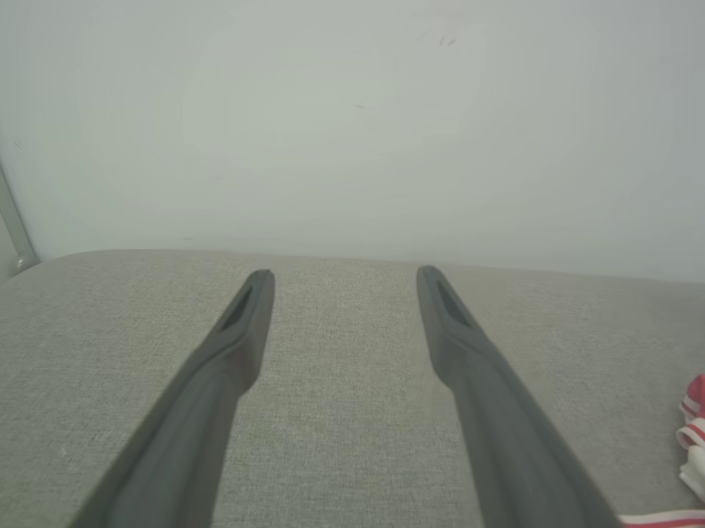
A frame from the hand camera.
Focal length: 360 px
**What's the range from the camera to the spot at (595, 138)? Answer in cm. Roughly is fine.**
I'd say 51 centimetres.

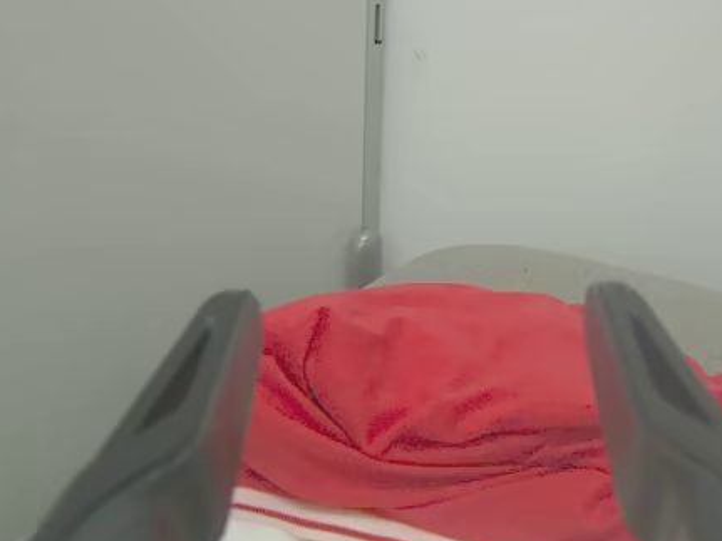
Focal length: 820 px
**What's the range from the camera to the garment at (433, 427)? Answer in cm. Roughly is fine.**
I'd say 30 centimetres.

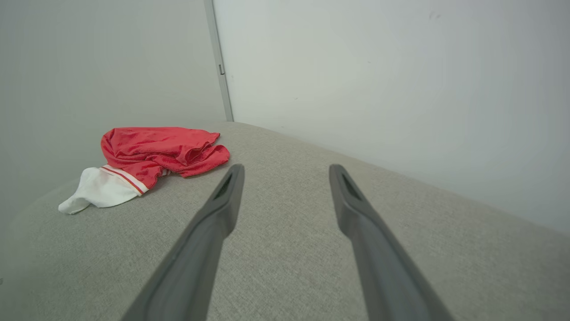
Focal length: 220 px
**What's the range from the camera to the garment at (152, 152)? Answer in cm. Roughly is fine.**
I'd say 37 centimetres.

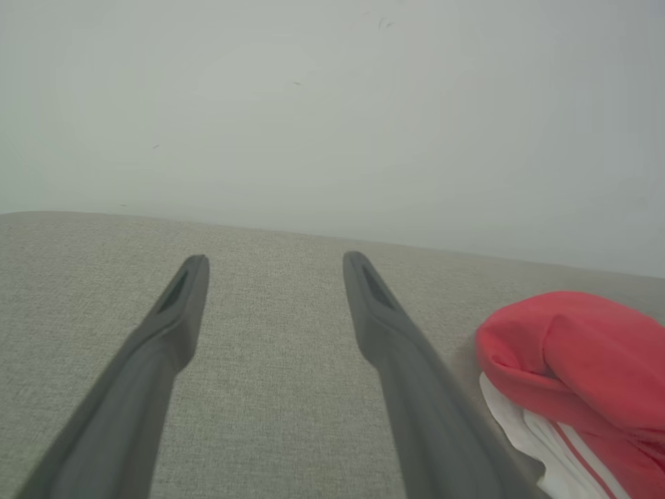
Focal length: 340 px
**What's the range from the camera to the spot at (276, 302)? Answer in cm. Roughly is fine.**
I'd say 29 centimetres.

